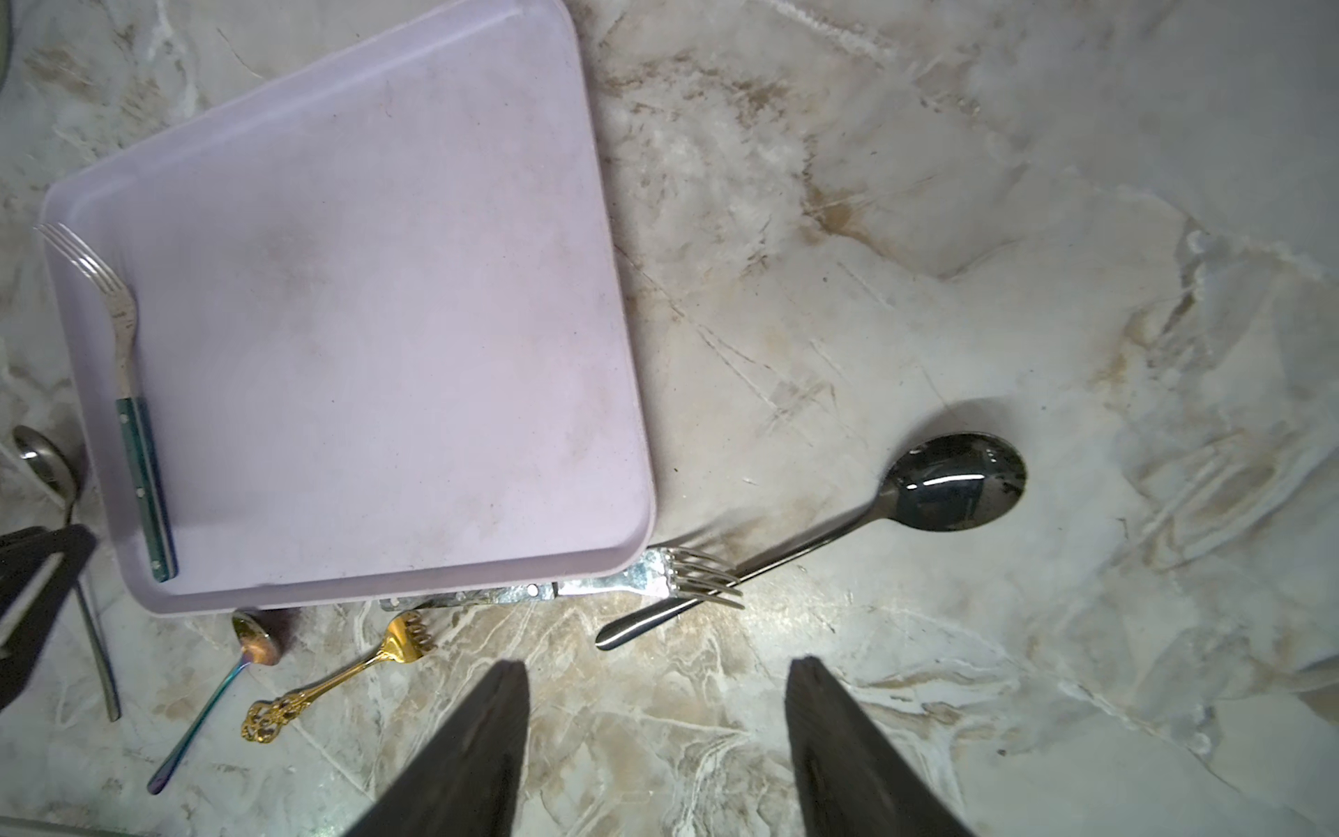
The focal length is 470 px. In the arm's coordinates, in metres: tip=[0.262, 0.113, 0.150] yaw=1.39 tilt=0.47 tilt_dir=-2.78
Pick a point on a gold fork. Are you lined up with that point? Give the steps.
Gold fork: at (406, 643)
Where the gripper would land: (734, 509)
Error right in the image ≈ -0.190 m
Error up in the image ≈ -0.089 m
Image right, in the arm's axes = (cos(yaw), sin(yaw)) = (cos(1.39), sin(1.39)) = (0.180, 0.984)
Image up, in the arm's axes = (-sin(yaw), cos(yaw)) = (-0.984, 0.180)
Move = error right * image right + error up * image up = -0.190 * (0.180, 0.984) + (-0.089) * (-0.984, 0.180) = (0.053, -0.203) m
Target = tip + move = (0.262, 0.113) + (0.053, -0.203) = (0.315, -0.090) m
Distance to move = sqrt(0.053^2 + (-0.203)^2) = 0.210 m
Lined up (within 0.02 m)? 0.210 >= 0.02, so no
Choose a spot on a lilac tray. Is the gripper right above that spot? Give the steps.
Lilac tray: at (356, 239)
Where the gripper would land: (734, 509)
Error right in the image ≈ -0.211 m
Error up in the image ≈ 0.129 m
Image right, in the arm's axes = (cos(yaw), sin(yaw)) = (cos(1.39), sin(1.39)) = (0.180, 0.984)
Image up, in the arm's axes = (-sin(yaw), cos(yaw)) = (-0.984, 0.180)
Move = error right * image right + error up * image up = -0.211 * (0.180, 0.984) + 0.129 * (-0.984, 0.180) = (-0.165, -0.184) m
Target = tip + move = (0.262, 0.113) + (-0.165, -0.184) = (0.097, -0.071) m
Distance to move = sqrt((-0.165)^2 + (-0.184)^2) = 0.247 m
Lined up (within 0.02 m)? 0.247 >= 0.02, so no
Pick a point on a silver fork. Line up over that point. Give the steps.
Silver fork: at (137, 437)
Where the gripper would land: (734, 509)
Error right in the image ≈ -0.383 m
Error up in the image ≈ 0.019 m
Image right, in the arm's axes = (cos(yaw), sin(yaw)) = (cos(1.39), sin(1.39)) = (0.180, 0.984)
Image up, in the arm's axes = (-sin(yaw), cos(yaw)) = (-0.984, 0.180)
Move = error right * image right + error up * image up = -0.383 * (0.180, 0.984) + 0.019 * (-0.984, 0.180) = (-0.088, -0.373) m
Target = tip + move = (0.262, 0.113) + (-0.088, -0.373) = (0.174, -0.260) m
Distance to move = sqrt((-0.088)^2 + (-0.373)^2) = 0.383 m
Lined up to begin with (within 0.02 m)? 0.383 >= 0.02, so no
